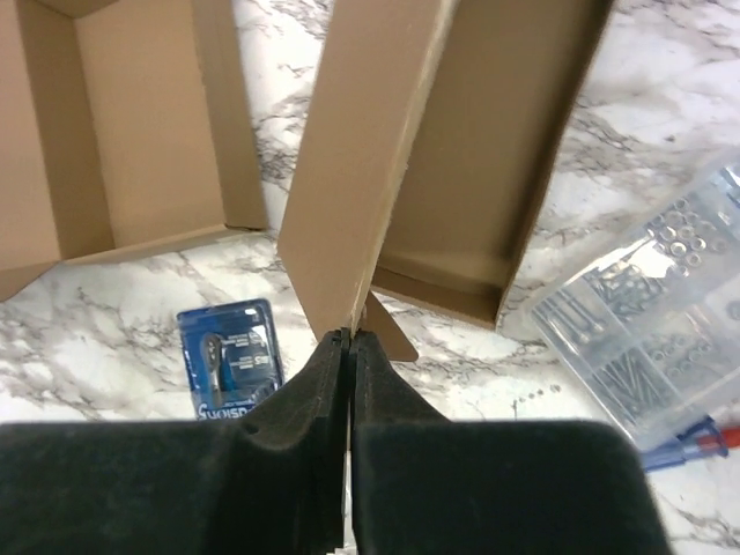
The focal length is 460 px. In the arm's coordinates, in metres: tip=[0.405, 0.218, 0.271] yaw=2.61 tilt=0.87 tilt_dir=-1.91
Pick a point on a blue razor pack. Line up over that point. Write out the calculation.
Blue razor pack: pixel (229, 341)
Where the gripper would land: (431, 298)
Gap right in the image ≈ -0.202 m
Gap up in the image ≈ -0.042 m
Image right, in the arm's axes = (cos(yaw), sin(yaw)) = (cos(2.61), sin(2.61)) = (-0.862, 0.507)
Image up, in the arm's axes = (-sin(yaw), cos(yaw)) = (-0.507, -0.862)
Move = gap right × image right + gap up × image up = -0.202 × (-0.862, 0.507) + (-0.042) × (-0.507, -0.862) = (0.195, -0.066) m
Target = tip + move = (0.405, 0.218) + (0.195, -0.066) = (0.600, 0.152) m
Distance to move = √(0.195² + (-0.066)²) = 0.206 m
Lined up before the move (within 0.02 m)? 0.206 ≥ 0.02, so no
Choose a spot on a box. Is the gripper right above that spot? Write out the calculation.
Box: pixel (443, 101)
Where the gripper would land: (431, 298)
Gap right in the image ≈ 0.013 m
Gap up in the image ≈ 0.158 m
Image right, in the arm's axes = (cos(yaw), sin(yaw)) = (cos(2.61), sin(2.61)) = (-0.862, 0.507)
Image up, in the arm's axes = (-sin(yaw), cos(yaw)) = (-0.507, -0.862)
Move = gap right × image right + gap up × image up = 0.013 × (-0.862, 0.507) + 0.158 × (-0.507, -0.862) = (-0.091, -0.130) m
Target = tip + move = (0.405, 0.218) + (-0.091, -0.130) = (0.314, 0.088) m
Distance to move = √((-0.091)² + (-0.130)²) = 0.159 m
Lined up (within 0.02 m)? 0.159 ≥ 0.02, so no
